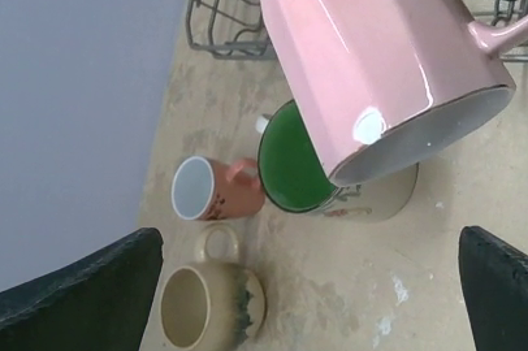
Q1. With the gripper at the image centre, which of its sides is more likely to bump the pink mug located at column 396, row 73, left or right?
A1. Right.

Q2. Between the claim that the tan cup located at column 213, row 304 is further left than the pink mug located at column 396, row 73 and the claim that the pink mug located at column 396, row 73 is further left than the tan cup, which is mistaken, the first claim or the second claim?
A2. The second claim.

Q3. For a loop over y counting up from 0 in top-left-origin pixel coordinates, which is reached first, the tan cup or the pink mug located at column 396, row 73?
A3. The pink mug.

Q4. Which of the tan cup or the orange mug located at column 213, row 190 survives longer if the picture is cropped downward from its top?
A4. The tan cup.

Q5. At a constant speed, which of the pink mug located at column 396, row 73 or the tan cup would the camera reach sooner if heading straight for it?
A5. The pink mug.

